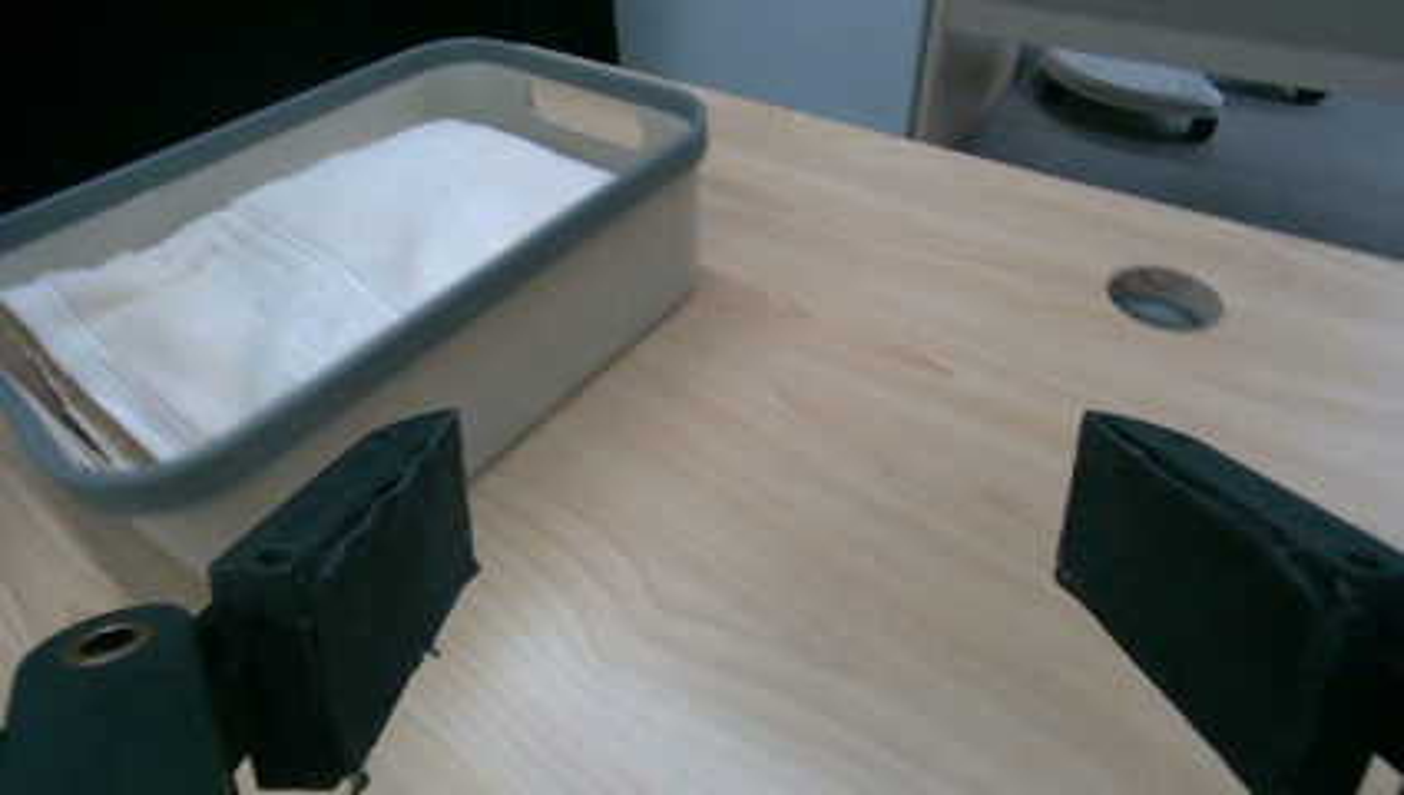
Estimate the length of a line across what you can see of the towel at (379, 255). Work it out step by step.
True size ~ 23.0 cm
Edge pixels: (54, 389), (590, 169)
Size in pixels = sqrt((590 - 54)**2 + (389 - 169)**2) = 579 px
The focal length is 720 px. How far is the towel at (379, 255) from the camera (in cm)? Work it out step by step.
Depth = focal length * true size / size in pixels = 720 * 23.0 / 579 = 28.6 cm
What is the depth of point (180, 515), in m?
0.194
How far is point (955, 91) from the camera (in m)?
1.467
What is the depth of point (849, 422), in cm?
29.5
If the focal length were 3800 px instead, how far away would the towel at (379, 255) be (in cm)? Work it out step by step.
Depth = focal length * true size / size in pixels = 3800 * 23.0 / 579 = 150.9 cm
